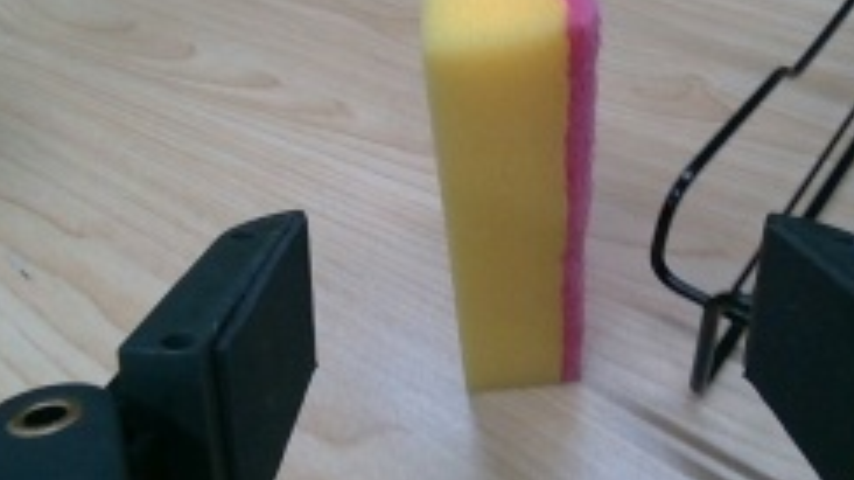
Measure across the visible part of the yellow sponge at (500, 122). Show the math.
True size ≈ 2.9 cm
Endpoints: (432, 128), (592, 116)
Size in pixels = √((592 - 432)² + (128 - 116)²) = 160 px
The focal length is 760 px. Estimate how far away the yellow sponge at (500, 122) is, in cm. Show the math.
Depth = focal length · true size / size in pixels = 760 · 2.9 / 160 = 13.8 cm
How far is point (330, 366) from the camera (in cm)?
21.3
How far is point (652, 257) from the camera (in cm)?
17.3
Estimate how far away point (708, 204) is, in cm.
24.1
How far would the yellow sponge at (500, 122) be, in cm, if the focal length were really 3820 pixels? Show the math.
Depth = focal length · true size / size in pixels = 3820 · 2.9 / 160 = 69.2 cm
